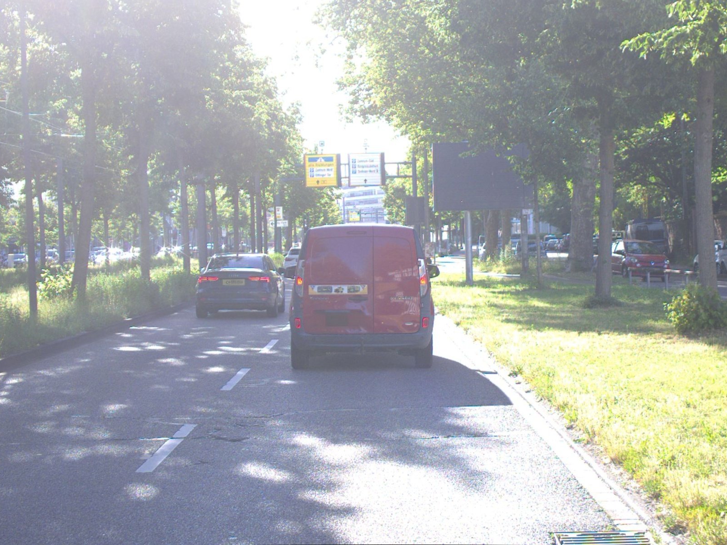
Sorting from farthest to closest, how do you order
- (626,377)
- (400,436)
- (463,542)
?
1. (626,377)
2. (400,436)
3. (463,542)

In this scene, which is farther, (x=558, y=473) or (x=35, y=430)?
(x=35, y=430)

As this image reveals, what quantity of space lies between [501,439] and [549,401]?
2420 mm

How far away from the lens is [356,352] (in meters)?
18.0

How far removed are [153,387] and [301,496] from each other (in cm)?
758

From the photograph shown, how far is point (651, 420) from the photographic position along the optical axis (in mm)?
12238

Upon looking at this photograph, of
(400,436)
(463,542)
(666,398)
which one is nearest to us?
(463,542)

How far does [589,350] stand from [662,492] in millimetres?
11027

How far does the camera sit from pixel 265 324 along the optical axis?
3063 cm

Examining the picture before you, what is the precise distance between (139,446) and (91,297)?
18.5 m

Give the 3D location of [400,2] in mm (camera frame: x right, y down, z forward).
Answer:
(1271, -9171, 53274)

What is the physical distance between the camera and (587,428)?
12411mm

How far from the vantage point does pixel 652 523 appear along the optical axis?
8.69 meters

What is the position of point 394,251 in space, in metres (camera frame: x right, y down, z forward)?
(0.36, -0.25, 18.05)

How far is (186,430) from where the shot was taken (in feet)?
42.8

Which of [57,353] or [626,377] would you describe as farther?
[57,353]

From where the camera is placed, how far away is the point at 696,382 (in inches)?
587

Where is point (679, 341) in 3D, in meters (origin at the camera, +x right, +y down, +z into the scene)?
(4.39, 0.96, 21.55)

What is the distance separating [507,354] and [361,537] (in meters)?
12.4

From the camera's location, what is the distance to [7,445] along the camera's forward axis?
12171 millimetres

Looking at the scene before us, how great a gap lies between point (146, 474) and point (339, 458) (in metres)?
1.48

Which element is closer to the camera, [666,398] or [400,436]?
[400,436]

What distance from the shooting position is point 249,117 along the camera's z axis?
51.1 meters
